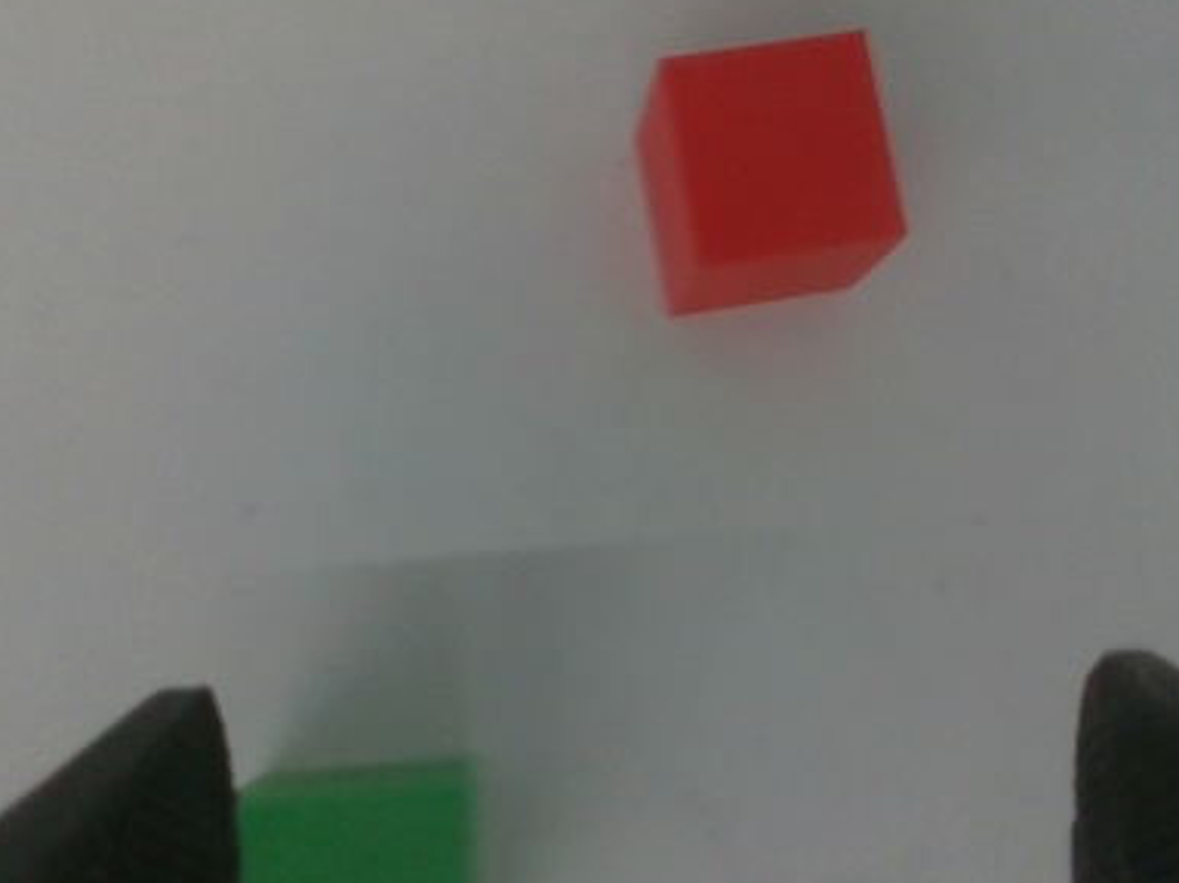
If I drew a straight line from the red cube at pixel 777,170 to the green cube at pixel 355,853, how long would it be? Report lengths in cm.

16.9 centimeters

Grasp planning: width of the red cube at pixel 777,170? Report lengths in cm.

6.1 centimeters

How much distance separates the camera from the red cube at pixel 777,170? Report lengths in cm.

30.8 centimeters

